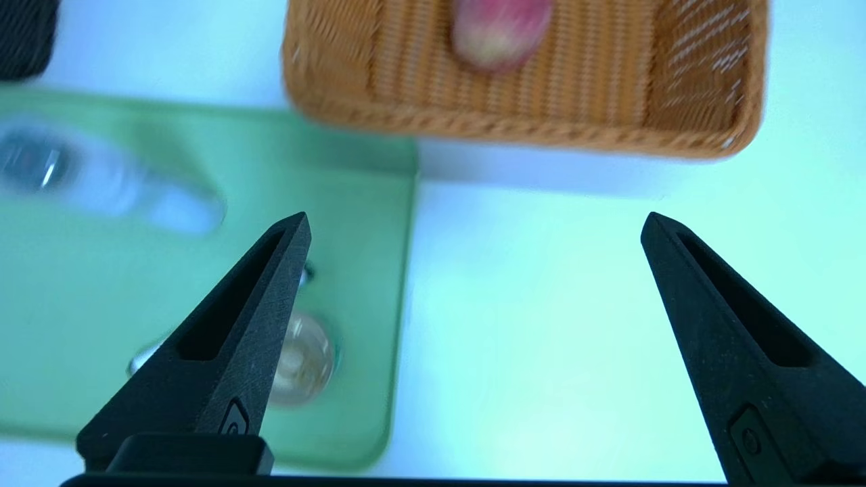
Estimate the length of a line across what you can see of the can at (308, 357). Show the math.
Physical size ≈ 5.8 cm
Opposite edges: (295, 405), (318, 321)
Size in pixels = sqrt((318 - 295)^2 + (405 - 321)^2) = 87 px
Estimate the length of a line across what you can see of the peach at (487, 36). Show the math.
Physical size ≈ 6.5 cm
Opposite edges: (451, 36), (544, 36)
Size in pixels = 544 - 451 = 93 px
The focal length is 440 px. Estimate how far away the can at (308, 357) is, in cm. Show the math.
Depth = focal length * physical size / size in pixels = 440 * 5.8 / 87 = 29.3 cm
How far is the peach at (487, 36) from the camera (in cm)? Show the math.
Depth = focal length * physical size / size in pixels = 440 * 6.5 / 93 = 30.8 cm
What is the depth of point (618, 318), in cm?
33.6
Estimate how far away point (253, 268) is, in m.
0.095
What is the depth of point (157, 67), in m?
0.362
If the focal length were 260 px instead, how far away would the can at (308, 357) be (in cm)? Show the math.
Depth = focal length * physical size / size in pixels = 260 * 5.8 / 87 = 17.3 cm
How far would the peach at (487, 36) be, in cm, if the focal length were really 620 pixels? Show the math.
Depth = focal length * physical size / size in pixels = 620 * 6.5 / 93 = 43.3 cm
